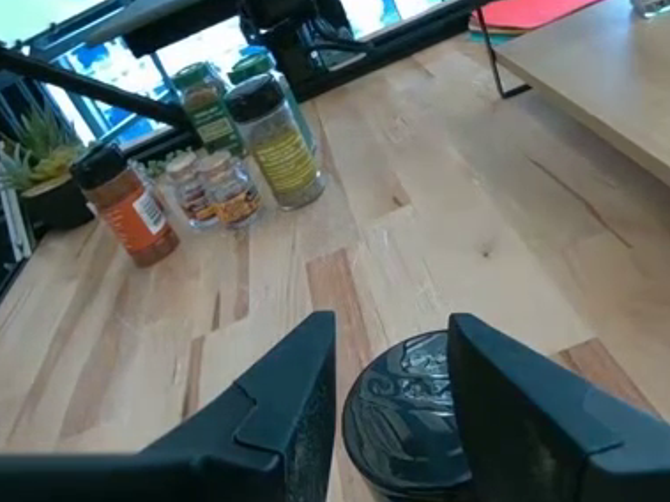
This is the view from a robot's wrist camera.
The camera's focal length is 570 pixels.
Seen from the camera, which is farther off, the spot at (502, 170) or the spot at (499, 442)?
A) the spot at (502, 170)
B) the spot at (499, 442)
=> A)
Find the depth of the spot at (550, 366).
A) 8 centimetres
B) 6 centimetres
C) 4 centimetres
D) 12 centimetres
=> A)
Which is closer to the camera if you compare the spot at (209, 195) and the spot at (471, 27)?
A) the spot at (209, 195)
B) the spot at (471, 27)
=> A)
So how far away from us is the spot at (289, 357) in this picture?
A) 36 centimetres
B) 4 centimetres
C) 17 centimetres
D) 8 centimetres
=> D)
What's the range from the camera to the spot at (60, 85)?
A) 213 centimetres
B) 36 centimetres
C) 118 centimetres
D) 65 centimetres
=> D)
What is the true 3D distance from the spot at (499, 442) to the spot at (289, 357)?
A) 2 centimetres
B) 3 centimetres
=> B)
